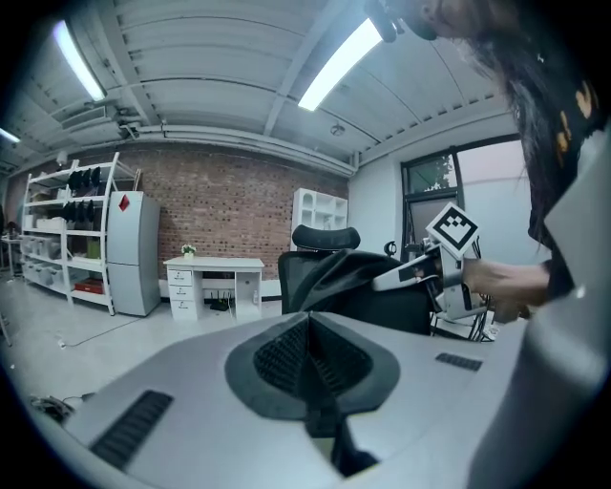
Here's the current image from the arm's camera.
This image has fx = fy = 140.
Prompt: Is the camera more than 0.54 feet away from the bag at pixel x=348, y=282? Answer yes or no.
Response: Yes.

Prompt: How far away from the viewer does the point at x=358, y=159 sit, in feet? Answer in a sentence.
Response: Judging by eye, the point at x=358, y=159 is 8.0 feet from the camera.

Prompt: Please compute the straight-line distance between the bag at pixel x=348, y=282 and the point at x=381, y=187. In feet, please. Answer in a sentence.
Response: The point at x=381, y=187 lies at a distance from the bag at pixel x=348, y=282 of about 8.2 feet.

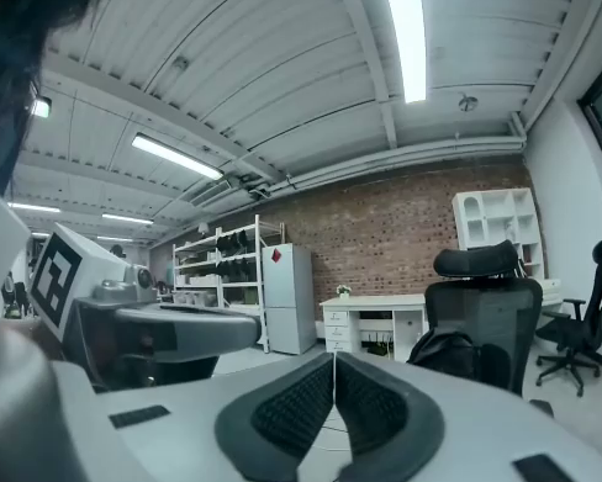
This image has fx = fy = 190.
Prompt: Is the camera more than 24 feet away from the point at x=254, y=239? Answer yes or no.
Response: No.

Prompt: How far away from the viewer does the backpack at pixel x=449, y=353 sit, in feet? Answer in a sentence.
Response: Judging by eye, the backpack at pixel x=449, y=353 is 1.4 feet from the camera.

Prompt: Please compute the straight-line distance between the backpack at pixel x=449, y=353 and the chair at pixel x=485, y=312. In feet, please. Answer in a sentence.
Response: The chair at pixel x=485, y=312 lies at a distance from the backpack at pixel x=449, y=353 of about 0.9 feet.

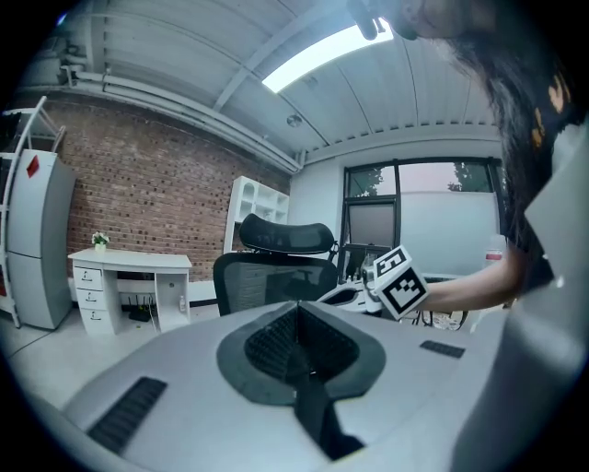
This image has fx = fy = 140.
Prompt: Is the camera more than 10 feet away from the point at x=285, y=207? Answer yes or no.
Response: No.

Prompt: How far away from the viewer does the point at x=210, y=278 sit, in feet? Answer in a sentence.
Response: Judging by eye, the point at x=210, y=278 is 5.7 feet from the camera.

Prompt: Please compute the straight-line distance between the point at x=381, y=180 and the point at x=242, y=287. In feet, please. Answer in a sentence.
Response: The point at x=242, y=287 lies at a distance from the point at x=381, y=180 of about 8.1 feet.

